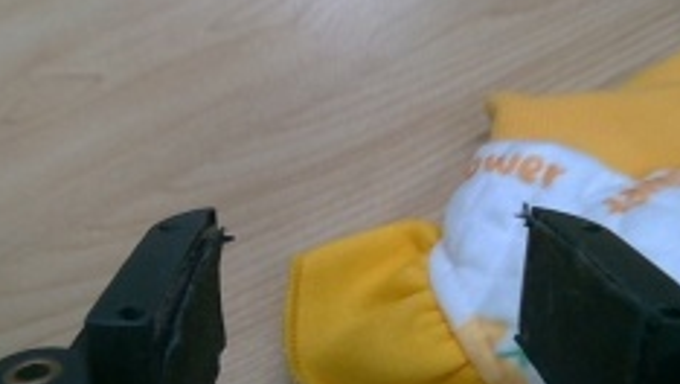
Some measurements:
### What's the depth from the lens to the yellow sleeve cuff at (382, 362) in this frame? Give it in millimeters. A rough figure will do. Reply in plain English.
Its depth is about 127 millimeters.

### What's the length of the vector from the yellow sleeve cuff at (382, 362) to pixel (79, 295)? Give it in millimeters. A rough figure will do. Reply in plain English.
Looks like 76 millimeters.

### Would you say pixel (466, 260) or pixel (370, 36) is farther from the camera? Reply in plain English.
pixel (370, 36)

